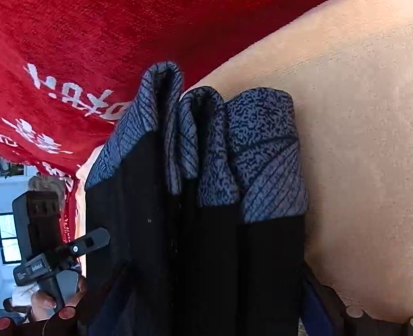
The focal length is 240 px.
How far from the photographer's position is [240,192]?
3.58 inches

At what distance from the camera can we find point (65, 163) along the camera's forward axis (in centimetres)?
74.3

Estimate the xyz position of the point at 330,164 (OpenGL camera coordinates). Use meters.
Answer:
(0.055, 0.003, -0.099)

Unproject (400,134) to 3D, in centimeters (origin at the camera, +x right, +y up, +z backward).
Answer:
(7.5, 1.6, -7.3)

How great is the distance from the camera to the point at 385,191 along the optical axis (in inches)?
3.02

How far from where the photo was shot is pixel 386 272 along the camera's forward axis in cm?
7.0

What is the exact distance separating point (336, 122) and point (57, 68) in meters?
0.213

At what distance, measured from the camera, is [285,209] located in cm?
8.6

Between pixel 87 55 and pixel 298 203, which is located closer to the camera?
pixel 298 203

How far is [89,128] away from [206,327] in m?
0.392

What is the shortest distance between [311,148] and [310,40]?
58 mm

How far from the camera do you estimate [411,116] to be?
0.226 ft

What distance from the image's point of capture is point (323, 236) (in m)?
0.097

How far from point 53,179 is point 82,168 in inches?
32.80

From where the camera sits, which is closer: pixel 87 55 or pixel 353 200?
pixel 353 200

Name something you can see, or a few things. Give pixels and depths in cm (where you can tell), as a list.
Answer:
- stacked layers [207,286]: 8.4 cm
- window [8,238]
- blue band [255,151]

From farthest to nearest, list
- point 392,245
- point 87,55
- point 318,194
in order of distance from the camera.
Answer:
point 87,55 > point 318,194 > point 392,245

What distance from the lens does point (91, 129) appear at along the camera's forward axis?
0.392 metres
